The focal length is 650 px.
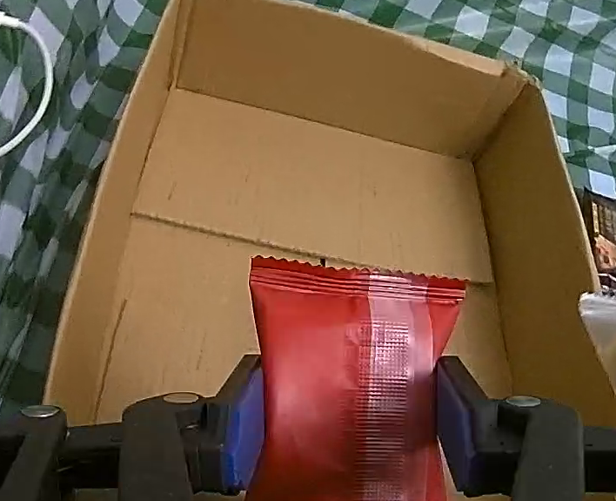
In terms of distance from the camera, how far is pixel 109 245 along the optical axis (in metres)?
0.342

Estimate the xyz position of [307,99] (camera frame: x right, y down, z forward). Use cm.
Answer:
(-0.1, -11.7, 49.8)

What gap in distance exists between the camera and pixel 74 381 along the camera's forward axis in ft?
0.912

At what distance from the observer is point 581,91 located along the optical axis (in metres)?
0.662

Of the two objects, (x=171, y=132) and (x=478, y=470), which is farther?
(x=171, y=132)

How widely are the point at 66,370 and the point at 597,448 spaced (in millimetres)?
227

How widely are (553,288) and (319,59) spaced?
23.5cm

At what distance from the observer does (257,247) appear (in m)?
0.433

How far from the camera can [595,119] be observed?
65.3 cm

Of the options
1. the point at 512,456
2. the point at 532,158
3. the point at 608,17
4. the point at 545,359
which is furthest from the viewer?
the point at 608,17

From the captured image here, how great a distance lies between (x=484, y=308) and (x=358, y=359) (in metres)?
0.326

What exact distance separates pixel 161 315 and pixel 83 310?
3.70 inches

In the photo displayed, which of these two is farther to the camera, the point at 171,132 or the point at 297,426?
the point at 171,132

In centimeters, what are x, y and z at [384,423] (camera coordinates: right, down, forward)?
(1.6, 3.8, 13.9)

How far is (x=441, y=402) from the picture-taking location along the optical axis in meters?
0.133

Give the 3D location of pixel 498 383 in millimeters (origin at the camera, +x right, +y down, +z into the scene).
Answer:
(126, 90, 414)

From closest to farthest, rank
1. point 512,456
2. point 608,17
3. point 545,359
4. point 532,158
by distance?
point 512,456 < point 545,359 < point 532,158 < point 608,17

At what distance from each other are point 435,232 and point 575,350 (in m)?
0.159

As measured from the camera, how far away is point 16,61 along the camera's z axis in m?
0.348

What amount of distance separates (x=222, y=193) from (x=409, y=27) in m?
0.300

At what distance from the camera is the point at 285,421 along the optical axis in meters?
0.139

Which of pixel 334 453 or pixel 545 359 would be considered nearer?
pixel 334 453

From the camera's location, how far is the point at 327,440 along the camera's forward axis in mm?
138
